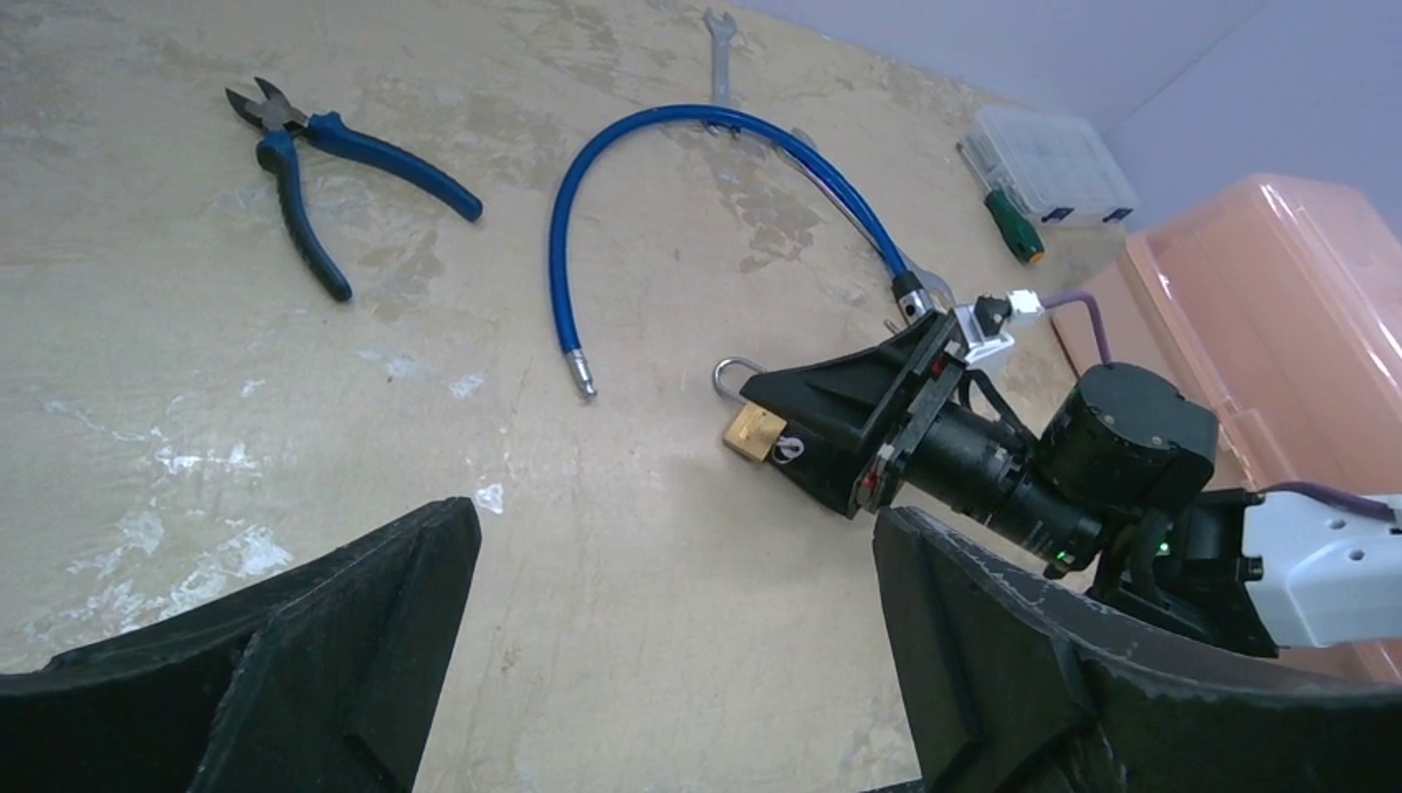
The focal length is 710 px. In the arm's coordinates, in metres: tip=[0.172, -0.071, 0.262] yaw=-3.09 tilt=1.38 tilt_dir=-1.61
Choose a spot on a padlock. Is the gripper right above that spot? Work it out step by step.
Padlock: pixel (756, 433)
Going straight down, the gripper lands at: (485, 685)
Offset right in the image ≈ 0.147 m
Offset up in the image ≈ 0.163 m
Image right, in the arm's axes = (cos(yaw), sin(yaw)) = (cos(-3.09), sin(-3.09)) = (-0.999, -0.052)
Image up, in the arm's axes = (-sin(yaw), cos(yaw)) = (0.052, -0.999)
Move = offset right · image right + offset up · image up = 0.147 · (-0.999, -0.052) + 0.163 · (0.052, -0.999) = (-0.138, -0.170) m
Target = tip + move = (0.172, -0.071) + (-0.138, -0.170) = (0.034, -0.241) m
Length of the move = √((-0.138)² + (-0.170)²) = 0.219 m
Lined up (within 0.02 m)? 0.219 ≥ 0.02, so no
